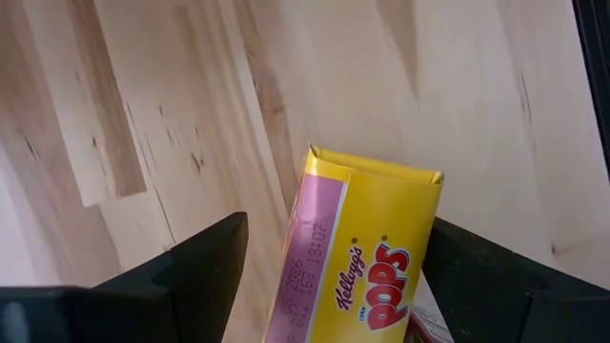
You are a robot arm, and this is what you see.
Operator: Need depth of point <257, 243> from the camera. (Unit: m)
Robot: 0.212
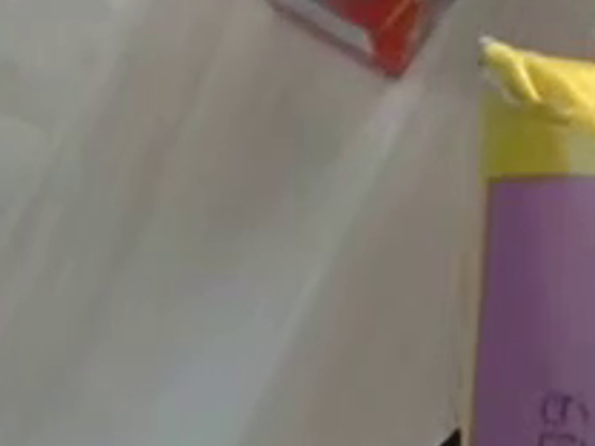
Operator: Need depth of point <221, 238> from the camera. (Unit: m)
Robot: 0.261
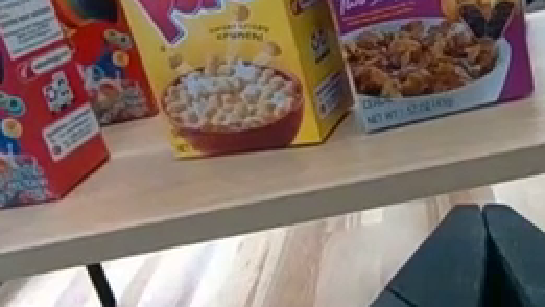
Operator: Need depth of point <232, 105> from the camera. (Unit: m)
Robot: 0.295
